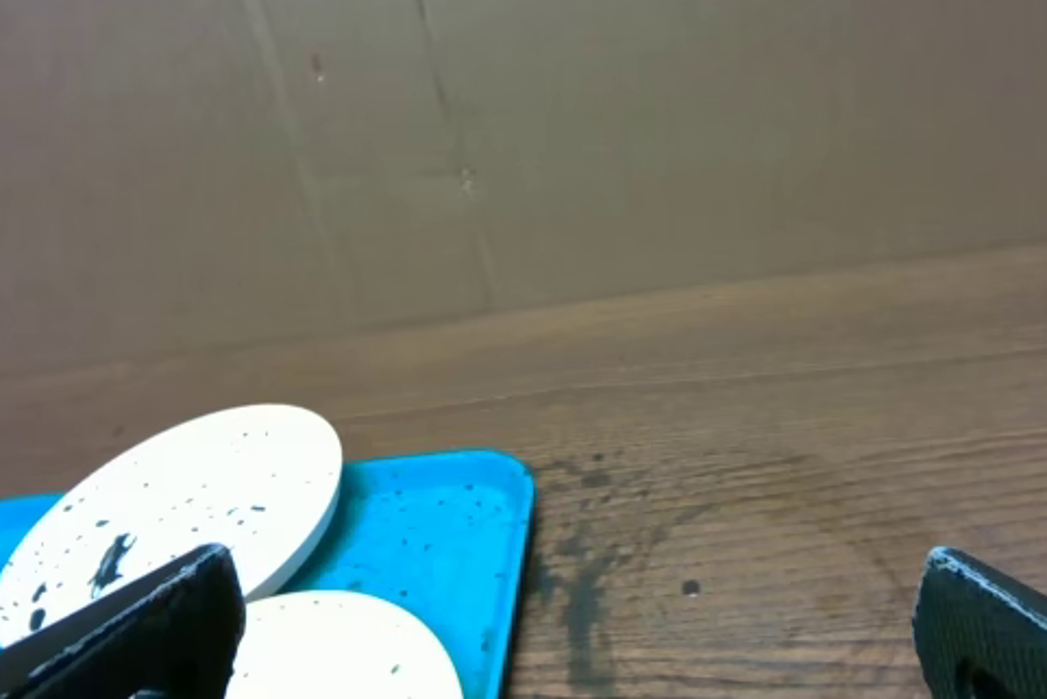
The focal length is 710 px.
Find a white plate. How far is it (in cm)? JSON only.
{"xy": [229, 482], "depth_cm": 43.7}
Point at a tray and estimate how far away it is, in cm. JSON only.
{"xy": [423, 545], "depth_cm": 37.6}
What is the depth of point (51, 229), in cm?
66.7
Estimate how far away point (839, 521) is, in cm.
34.3
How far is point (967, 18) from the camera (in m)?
0.512
